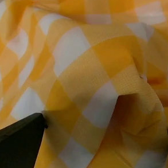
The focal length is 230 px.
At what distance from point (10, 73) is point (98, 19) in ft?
0.334

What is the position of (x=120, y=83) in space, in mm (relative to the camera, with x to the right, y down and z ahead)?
(21, 0, 129)

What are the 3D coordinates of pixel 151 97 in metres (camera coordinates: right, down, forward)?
(0.040, 0.008, 0.129)

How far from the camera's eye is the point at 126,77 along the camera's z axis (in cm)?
12.9

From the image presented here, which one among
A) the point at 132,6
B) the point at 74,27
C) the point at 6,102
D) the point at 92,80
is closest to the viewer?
the point at 92,80

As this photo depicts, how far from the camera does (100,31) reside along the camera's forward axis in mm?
147

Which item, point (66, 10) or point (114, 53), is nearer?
point (114, 53)

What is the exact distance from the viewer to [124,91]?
127mm

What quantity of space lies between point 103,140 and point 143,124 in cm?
3.3

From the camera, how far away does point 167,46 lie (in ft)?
0.566

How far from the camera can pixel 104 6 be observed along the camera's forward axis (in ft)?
0.698

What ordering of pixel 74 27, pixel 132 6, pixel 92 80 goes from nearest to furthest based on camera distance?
1. pixel 92 80
2. pixel 74 27
3. pixel 132 6

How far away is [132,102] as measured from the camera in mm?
134

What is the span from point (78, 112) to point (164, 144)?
5.9 centimetres

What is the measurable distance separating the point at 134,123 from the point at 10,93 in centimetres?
13.8

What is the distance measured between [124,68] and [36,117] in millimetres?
62

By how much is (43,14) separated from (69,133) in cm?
10.5

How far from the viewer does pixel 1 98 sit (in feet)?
0.773

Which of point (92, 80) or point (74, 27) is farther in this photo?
point (74, 27)

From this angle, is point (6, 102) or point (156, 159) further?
point (6, 102)

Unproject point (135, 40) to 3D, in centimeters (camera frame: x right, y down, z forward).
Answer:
(3.4, -2.8, 14.4)

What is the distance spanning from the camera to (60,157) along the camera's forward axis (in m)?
0.155

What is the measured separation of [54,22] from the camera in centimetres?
17.7
